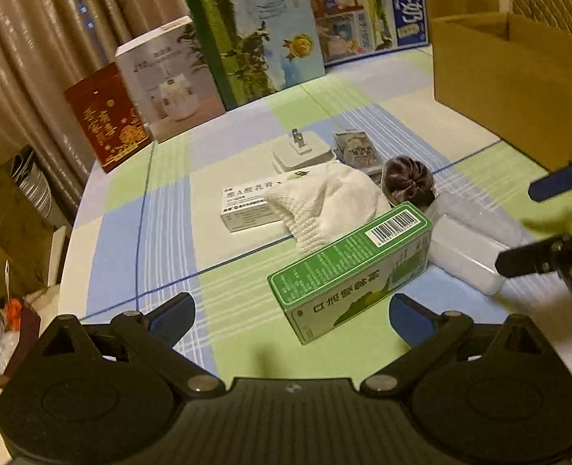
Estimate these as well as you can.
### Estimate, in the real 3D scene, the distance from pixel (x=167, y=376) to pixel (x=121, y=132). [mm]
508 millimetres

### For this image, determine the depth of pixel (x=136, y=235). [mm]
339 millimetres

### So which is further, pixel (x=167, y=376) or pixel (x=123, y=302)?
Pixel (x=123, y=302)

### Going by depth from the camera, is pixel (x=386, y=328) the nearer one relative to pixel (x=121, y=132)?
Yes

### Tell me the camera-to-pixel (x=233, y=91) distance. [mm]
478 millimetres

